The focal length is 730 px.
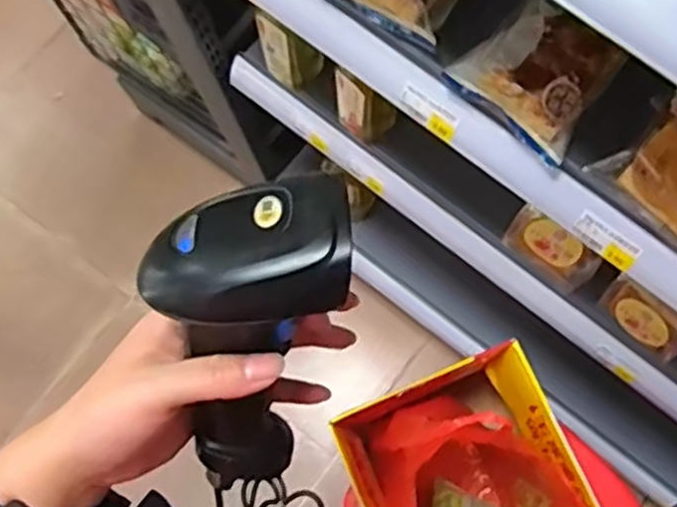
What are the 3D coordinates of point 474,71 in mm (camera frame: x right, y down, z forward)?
(113, -147, 601)

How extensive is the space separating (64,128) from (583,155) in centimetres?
119.3

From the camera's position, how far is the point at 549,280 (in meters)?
0.85

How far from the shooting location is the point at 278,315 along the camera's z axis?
0.941 ft

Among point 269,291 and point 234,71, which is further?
point 234,71

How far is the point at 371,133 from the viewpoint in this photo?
2.928ft

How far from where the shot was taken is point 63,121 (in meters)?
1.53

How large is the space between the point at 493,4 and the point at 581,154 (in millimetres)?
145

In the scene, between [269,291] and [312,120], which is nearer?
[269,291]

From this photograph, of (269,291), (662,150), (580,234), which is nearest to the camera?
(269,291)

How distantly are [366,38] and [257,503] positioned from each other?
41.9 centimetres

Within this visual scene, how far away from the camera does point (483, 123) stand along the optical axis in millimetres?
629

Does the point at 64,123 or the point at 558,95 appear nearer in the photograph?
the point at 558,95

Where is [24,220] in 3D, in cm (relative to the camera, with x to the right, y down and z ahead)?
(-61.3, -6.0, 151.3)

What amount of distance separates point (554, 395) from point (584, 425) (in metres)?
0.07

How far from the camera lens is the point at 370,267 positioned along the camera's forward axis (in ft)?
4.37

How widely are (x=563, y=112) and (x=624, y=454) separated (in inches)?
33.85

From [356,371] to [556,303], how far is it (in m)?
0.60

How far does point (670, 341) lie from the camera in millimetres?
791

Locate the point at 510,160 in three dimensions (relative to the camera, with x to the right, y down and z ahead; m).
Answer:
(0.151, -0.079, 0.630)

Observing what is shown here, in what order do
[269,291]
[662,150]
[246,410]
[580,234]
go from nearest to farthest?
[269,291]
[246,410]
[662,150]
[580,234]

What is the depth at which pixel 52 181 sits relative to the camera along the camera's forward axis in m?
1.51

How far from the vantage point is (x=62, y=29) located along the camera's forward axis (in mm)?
1557
